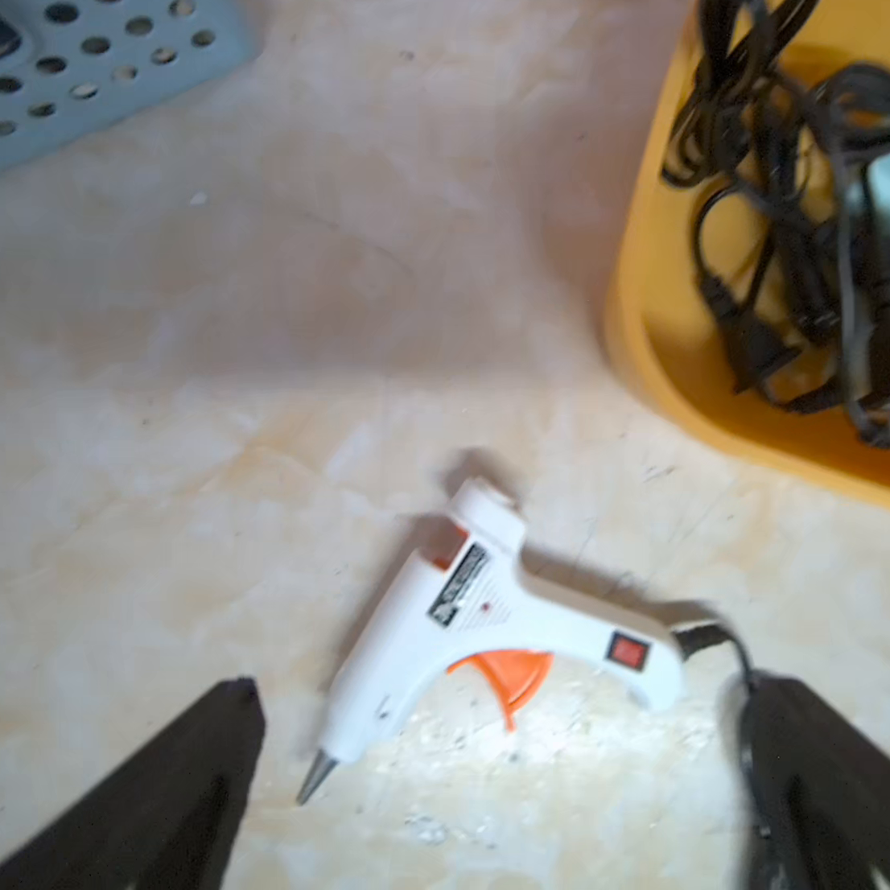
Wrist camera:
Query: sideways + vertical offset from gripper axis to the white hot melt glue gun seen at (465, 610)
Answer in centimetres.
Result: To line the gripper up with the white hot melt glue gun seen at (465, 610) in its own frame, it should move 1.3 centimetres to the left and 6.4 centimetres down.
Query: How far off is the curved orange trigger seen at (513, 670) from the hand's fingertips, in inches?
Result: I'd put it at 4.8 inches.
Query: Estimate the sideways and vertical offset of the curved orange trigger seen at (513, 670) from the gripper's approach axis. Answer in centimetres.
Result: To center the curved orange trigger seen at (513, 670) on the tool axis, the gripper moves 0.4 centimetres to the right and 9.2 centimetres down.
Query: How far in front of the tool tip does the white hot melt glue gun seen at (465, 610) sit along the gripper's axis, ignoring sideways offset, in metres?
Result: The white hot melt glue gun seen at (465, 610): 0.081 metres.
